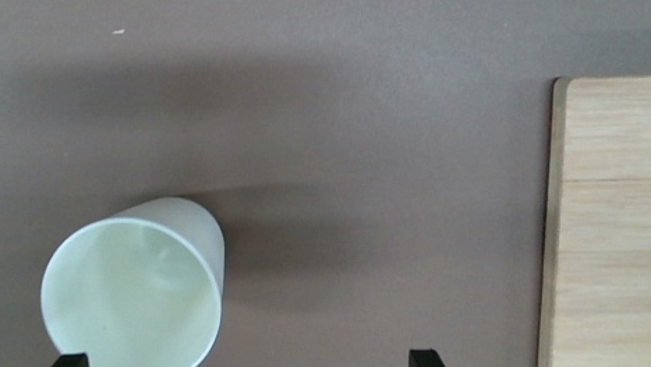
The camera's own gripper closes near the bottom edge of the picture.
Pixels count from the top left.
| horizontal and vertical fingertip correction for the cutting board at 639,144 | Right by 19.1 cm / up by 5.7 cm |
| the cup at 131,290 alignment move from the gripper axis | Left by 6.9 cm / down by 2.1 cm |
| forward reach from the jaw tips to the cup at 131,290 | 11.8 cm |
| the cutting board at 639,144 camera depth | 27.0 cm |
